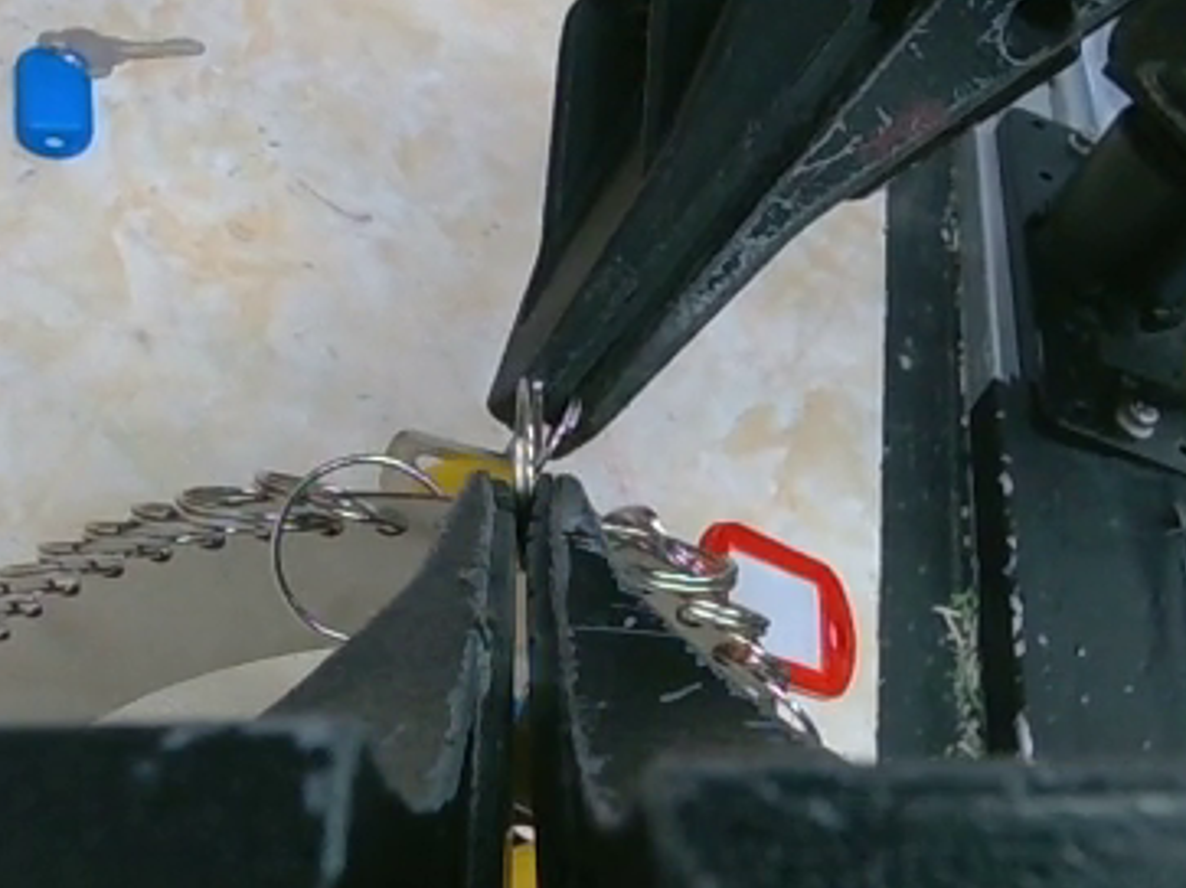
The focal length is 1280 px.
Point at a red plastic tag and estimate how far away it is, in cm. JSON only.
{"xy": [782, 586], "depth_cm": 35.0}
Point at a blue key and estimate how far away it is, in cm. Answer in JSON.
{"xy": [57, 96], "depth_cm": 38.6}
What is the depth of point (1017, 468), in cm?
41.2
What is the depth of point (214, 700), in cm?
16.6
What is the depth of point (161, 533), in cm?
16.5
